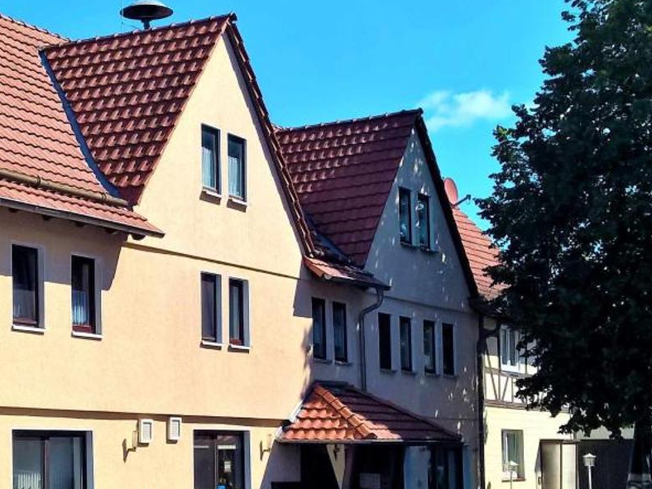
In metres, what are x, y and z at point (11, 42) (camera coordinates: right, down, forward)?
(-5.59, -3.60, 25.50)

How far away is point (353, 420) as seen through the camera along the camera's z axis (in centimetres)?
2734

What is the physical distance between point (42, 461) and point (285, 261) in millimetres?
8424

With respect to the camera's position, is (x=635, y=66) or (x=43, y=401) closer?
(x=43, y=401)

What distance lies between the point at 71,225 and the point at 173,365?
11.7 ft

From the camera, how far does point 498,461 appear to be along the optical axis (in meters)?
39.8

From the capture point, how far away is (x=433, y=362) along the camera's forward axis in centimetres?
3554

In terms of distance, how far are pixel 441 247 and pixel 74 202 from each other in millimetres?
16379

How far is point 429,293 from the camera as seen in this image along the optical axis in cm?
3533

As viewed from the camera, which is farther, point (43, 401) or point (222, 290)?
point (222, 290)

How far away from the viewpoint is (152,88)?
25207 mm

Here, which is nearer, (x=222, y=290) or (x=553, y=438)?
(x=222, y=290)

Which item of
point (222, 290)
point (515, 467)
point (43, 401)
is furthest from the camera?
point (515, 467)

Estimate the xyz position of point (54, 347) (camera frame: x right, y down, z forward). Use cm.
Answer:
(-401, 152, 2120)

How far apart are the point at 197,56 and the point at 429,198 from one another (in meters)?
11.5

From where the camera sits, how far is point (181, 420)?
24.4 meters

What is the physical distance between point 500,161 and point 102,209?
12.7 metres

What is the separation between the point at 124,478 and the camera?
22.7 meters

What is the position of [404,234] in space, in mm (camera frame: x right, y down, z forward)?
(1790, -229, 34226)

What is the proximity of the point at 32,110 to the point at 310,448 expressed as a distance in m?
9.00

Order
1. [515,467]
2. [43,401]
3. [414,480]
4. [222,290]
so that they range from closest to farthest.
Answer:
[43,401]
[222,290]
[414,480]
[515,467]

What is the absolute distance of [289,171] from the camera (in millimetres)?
34023

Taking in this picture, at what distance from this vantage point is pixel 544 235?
102 ft
